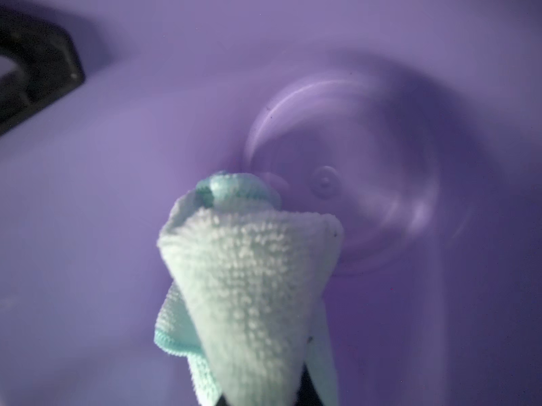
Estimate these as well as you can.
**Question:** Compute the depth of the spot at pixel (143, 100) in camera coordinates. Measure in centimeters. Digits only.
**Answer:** 7.8

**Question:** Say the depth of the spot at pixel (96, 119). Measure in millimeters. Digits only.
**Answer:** 78

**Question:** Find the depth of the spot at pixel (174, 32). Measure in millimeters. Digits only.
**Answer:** 70

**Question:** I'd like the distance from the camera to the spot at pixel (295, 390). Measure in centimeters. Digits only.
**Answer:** 6.3

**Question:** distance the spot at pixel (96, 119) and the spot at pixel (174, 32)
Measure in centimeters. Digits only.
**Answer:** 3.9

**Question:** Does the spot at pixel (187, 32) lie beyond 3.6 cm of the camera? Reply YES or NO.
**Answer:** YES

